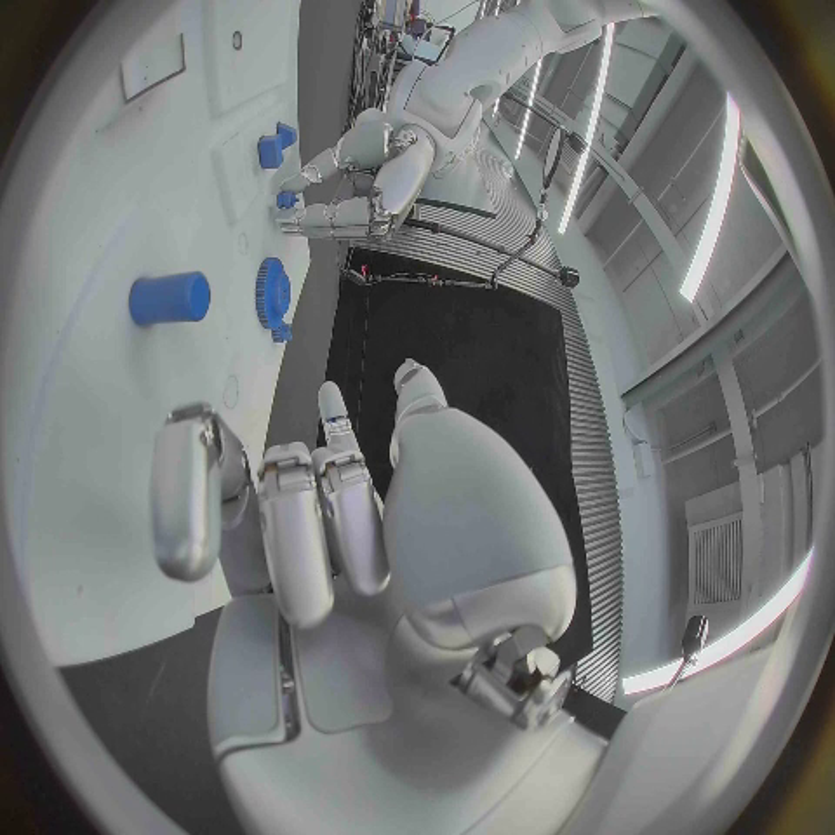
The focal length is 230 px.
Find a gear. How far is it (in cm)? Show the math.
Pixel: (272, 296)
Edges: (273, 258), (273, 334)
Size in pixels = 334 − 258 = 76 px
Physical size ≈ 6.6 cm
Depth = focal length × physical size ÷ size in pixels = 230 × 6.6 ÷ 76 = 20.0 cm
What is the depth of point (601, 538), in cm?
114.3
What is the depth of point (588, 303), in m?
1.75
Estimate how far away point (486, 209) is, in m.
0.59
